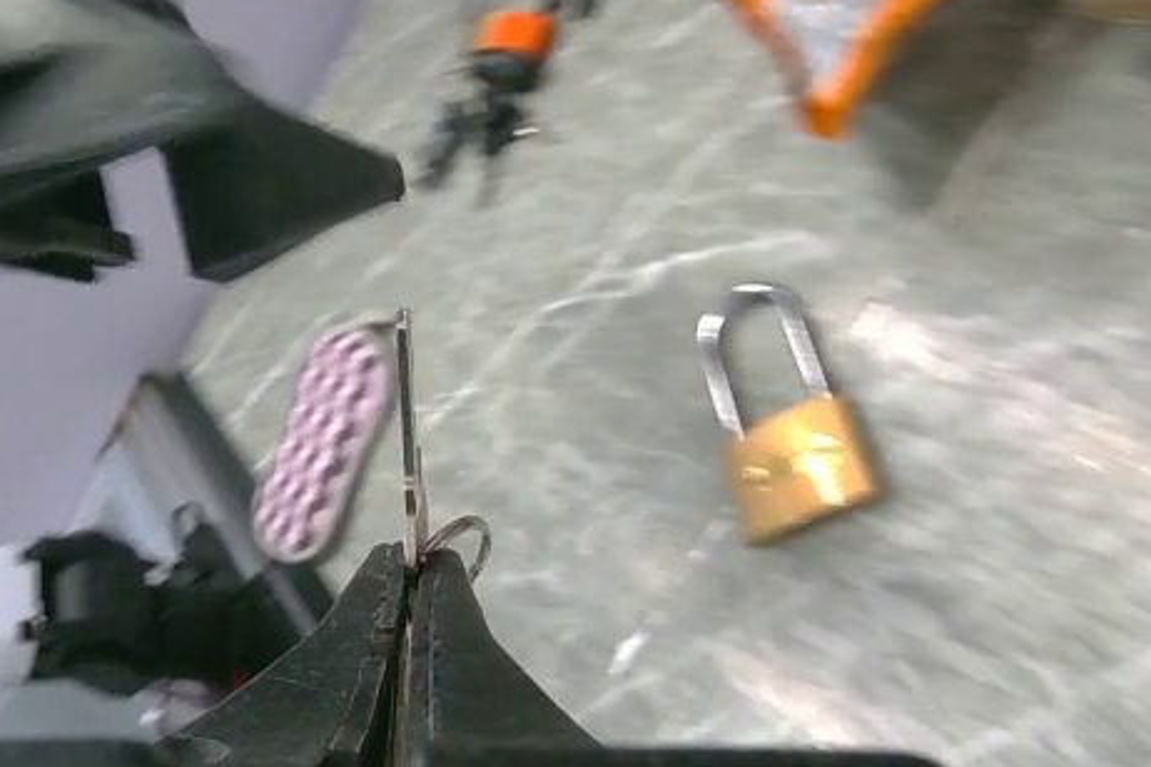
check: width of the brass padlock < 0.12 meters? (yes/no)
yes
